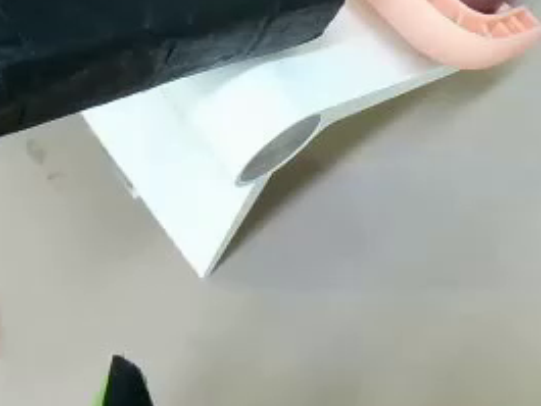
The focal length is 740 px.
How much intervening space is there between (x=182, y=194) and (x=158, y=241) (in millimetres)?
36

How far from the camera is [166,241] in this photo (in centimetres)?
25.1

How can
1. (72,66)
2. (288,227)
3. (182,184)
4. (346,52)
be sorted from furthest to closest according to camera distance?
(288,227)
(182,184)
(346,52)
(72,66)

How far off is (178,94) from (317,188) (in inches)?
3.70

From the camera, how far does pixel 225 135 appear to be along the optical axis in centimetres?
15.2

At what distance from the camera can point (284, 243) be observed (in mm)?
243

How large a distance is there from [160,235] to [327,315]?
0.063 meters

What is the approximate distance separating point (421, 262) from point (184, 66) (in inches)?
5.10

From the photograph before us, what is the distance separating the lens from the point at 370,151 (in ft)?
0.782

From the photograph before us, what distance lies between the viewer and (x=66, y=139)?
26.2cm

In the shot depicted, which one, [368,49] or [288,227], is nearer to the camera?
[368,49]

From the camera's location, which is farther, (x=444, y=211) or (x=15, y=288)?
(x=15, y=288)

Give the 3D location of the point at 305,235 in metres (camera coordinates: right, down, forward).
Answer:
(0.011, 0.011, 0.242)

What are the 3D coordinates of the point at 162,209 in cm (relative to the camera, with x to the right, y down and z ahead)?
(-3.5, 0.2, 23.8)

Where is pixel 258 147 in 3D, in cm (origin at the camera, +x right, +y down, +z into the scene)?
(-0.3, -1.1, 15.2)

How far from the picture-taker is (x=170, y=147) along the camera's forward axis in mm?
212

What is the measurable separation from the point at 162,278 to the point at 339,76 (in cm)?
11.7

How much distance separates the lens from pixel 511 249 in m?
0.227

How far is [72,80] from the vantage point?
108 millimetres

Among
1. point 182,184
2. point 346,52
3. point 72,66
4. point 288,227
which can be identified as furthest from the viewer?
point 288,227

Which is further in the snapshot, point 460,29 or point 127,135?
point 127,135

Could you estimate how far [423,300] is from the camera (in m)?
0.232

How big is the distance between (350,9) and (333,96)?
0.094 ft
